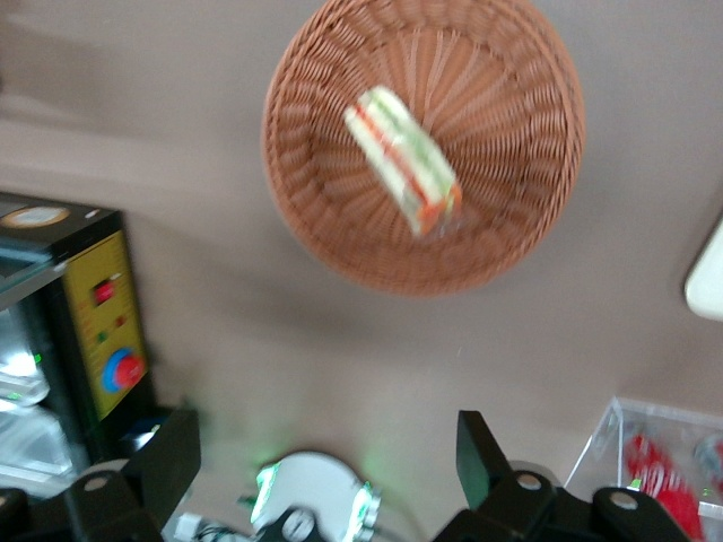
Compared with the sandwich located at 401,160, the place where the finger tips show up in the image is lower.
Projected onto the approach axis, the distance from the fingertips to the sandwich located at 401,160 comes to 0.223 m.
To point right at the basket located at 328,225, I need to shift 0.025 m to the left and 0.055 m up.
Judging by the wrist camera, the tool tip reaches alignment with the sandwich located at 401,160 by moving up.
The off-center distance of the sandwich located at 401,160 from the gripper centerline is 0.044 m to the right.
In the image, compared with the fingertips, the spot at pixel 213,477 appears lower.
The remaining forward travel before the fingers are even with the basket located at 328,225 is 0.326 m.
